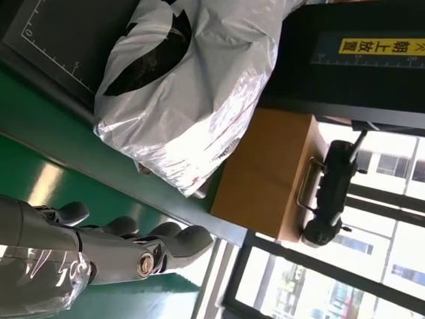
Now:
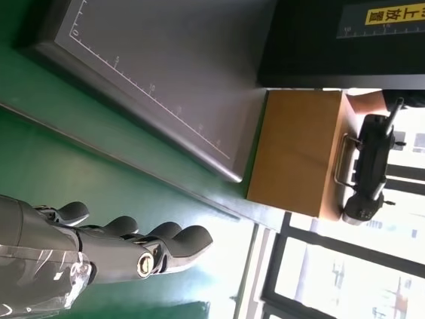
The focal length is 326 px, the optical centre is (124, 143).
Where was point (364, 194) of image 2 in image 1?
[323, 219]
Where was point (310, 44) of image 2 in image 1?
[285, 66]
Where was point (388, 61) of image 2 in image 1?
[356, 92]
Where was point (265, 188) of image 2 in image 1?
[228, 206]
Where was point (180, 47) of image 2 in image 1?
hidden
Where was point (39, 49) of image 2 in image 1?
out of view
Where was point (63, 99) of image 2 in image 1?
[15, 103]
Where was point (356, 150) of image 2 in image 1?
[320, 173]
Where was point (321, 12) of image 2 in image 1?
[298, 35]
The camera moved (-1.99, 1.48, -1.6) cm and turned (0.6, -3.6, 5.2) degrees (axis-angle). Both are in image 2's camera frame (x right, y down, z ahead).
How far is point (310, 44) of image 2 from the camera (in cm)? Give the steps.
Same point in image 1: (285, 66)
Lens distortion: small
With the camera's turn undone = (285, 66) rotated by (-0.6, 3.6, -5.2) degrees = (303, 51)
Parallax in x = 303 - 310 = -7 px, too small to triangulate
Depth by eye: about 42.8 cm
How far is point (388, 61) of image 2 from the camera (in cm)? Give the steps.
Same point in image 1: (356, 92)
Lens distortion: small
With the camera's turn undone = (356, 92) rotated by (-0.6, 3.6, -5.2) degrees = (382, 70)
Parallax in y = 70 - 61 = 9 px, too small to triangulate
Depth by eye: about 36.7 cm
